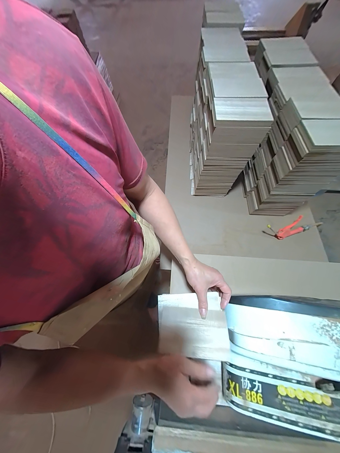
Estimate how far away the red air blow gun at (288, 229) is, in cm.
67.4
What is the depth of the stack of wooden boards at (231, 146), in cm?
61.6
